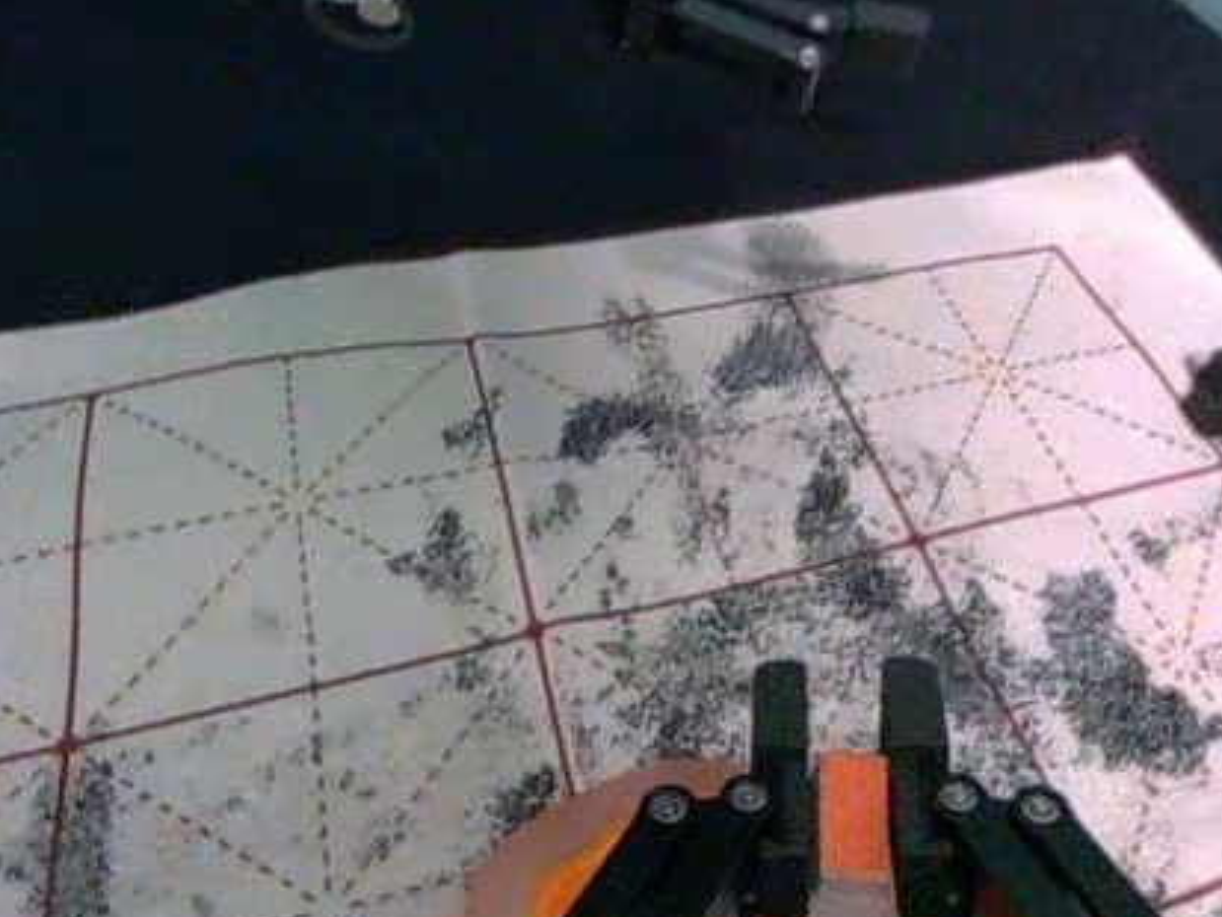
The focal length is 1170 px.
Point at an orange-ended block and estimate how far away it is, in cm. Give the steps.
Location: (859, 853)
Edges: (856, 752), (856, 880)
Size in the image = 880 − 752 = 128 px
Real size ≈ 1.5 cm
Depth = focal length × real size ÷ size in the image = 1170 × 1.5 ÷ 128 = 13.7 cm
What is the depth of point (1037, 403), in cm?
33.9
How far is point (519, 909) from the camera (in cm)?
21.4
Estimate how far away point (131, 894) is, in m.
0.22
